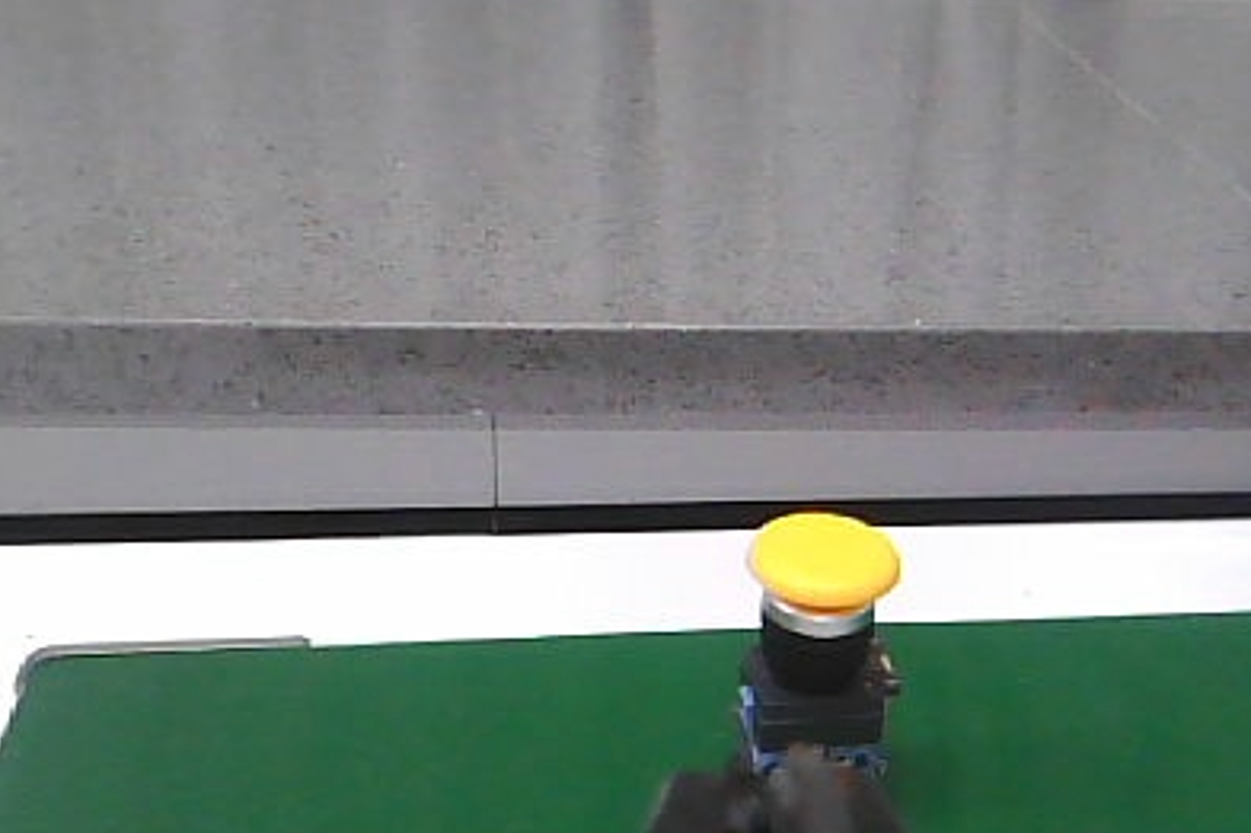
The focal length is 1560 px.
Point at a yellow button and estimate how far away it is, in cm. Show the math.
Location: (815, 560)
Opposite edges: (751, 563), (898, 563)
Size in the image = 898 - 751 = 147 px
Real size ≈ 3.6 cm
Distance = focal length * real size / size in the image = 1560 * 3.6 / 147 = 38.2 cm
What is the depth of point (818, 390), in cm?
64.2
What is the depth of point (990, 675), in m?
0.47
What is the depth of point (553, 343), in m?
0.61
